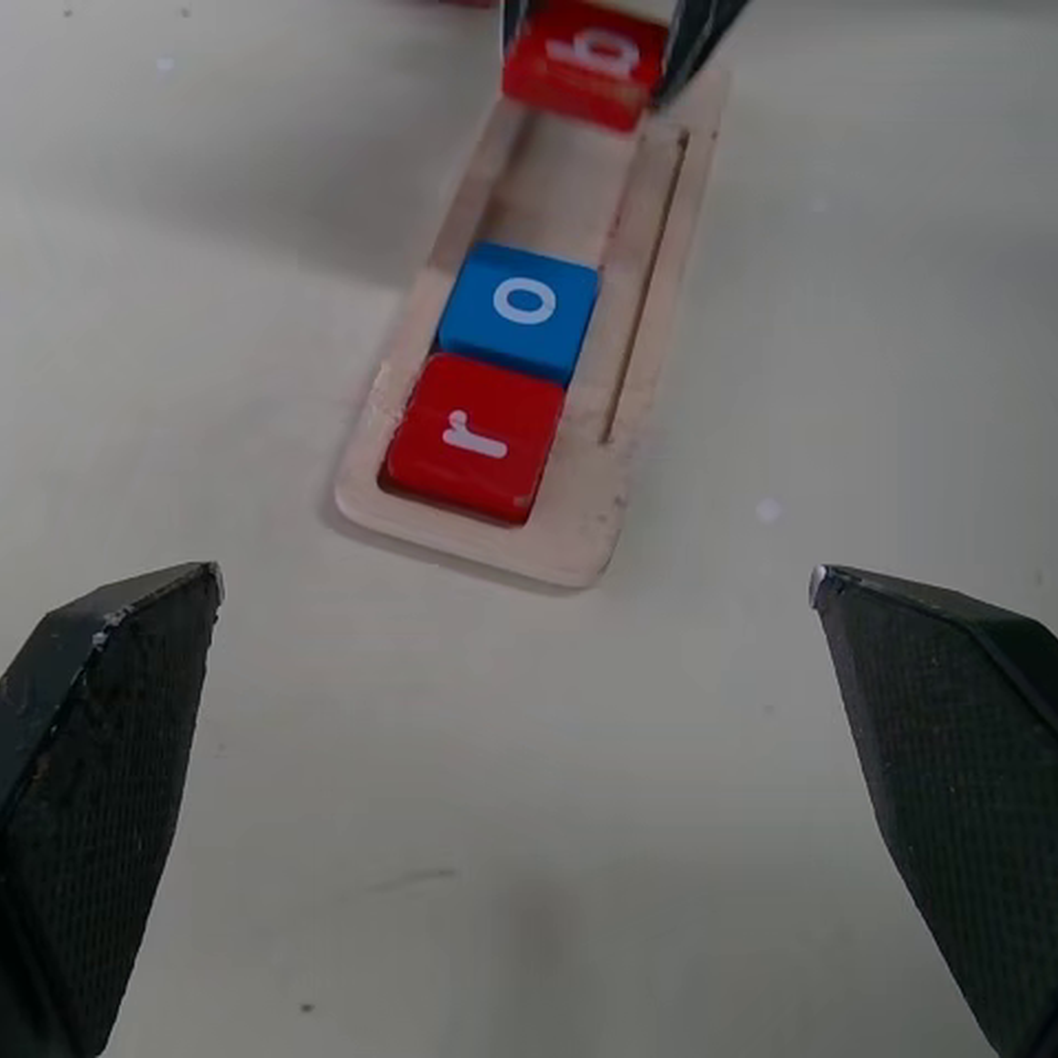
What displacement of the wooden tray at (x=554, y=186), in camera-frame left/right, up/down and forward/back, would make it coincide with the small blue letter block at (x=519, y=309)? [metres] 0.012 to the left, then 0.039 down, then 0.026 back
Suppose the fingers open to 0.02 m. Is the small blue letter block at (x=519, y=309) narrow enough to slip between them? no
